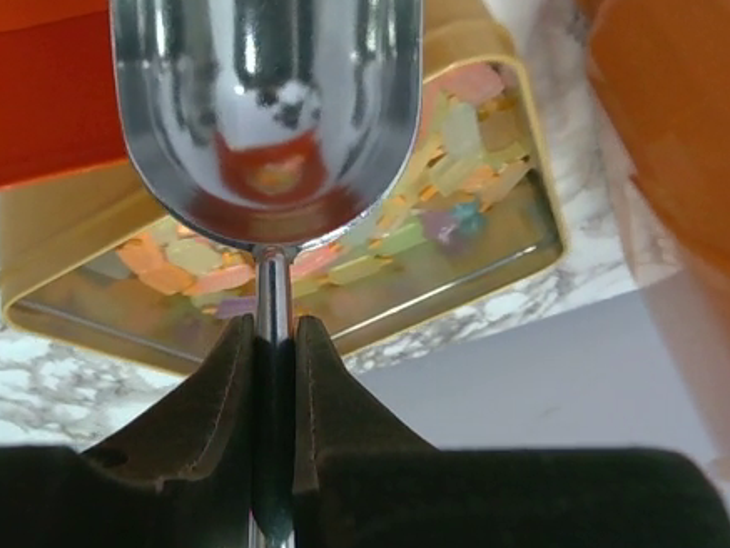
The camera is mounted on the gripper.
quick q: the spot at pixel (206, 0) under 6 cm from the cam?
no

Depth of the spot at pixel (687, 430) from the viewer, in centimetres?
62.8 cm

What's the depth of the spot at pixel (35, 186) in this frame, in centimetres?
19.9 cm

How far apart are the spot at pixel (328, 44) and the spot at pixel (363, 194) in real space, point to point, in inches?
1.1 in

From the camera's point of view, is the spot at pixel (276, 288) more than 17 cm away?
no

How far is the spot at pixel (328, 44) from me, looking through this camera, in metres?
0.115 m

